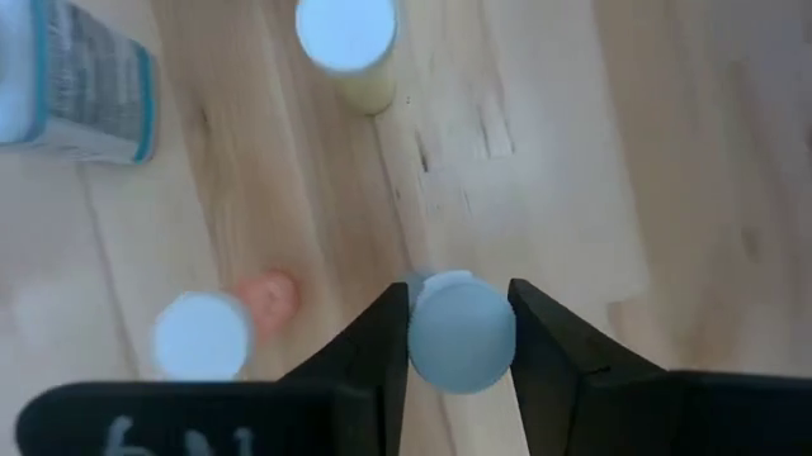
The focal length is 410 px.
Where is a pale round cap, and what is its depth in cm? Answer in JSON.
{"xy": [204, 337], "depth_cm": 11.4}
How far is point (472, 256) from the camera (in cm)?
17.4
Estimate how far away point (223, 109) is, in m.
0.17
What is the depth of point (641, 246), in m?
0.17
